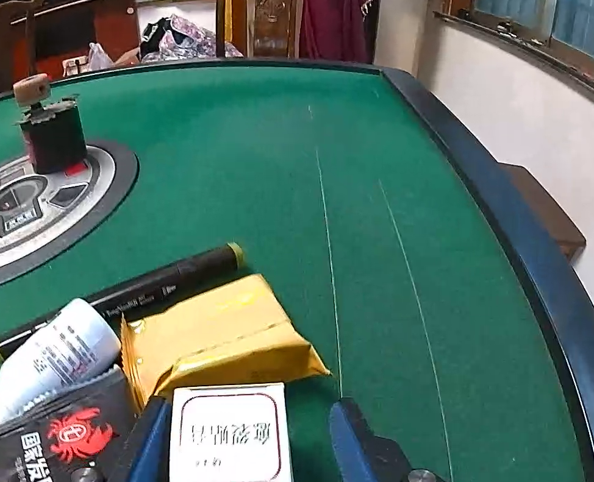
### depth of pixel (267, 441)
A rough figure will do.
92 millimetres

### depth of pixel (282, 128)
A rough figure will do.
370 millimetres

### depth of pixel (160, 212)
A rough figure will do.
251 millimetres

### depth of pixel (527, 396)
A rough figure will do.
160 millimetres

### depth of pixel (144, 446)
A rough figure will do.
77 millimetres

